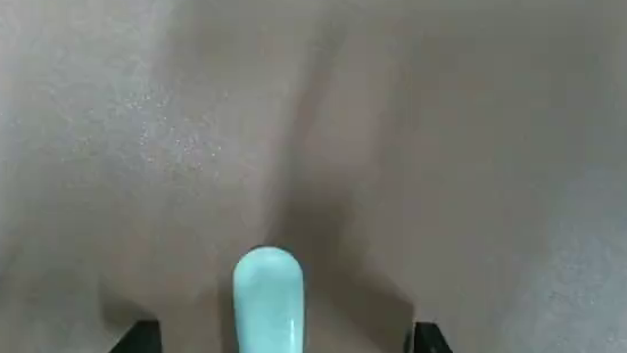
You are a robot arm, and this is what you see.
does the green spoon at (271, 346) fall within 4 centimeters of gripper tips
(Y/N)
Y
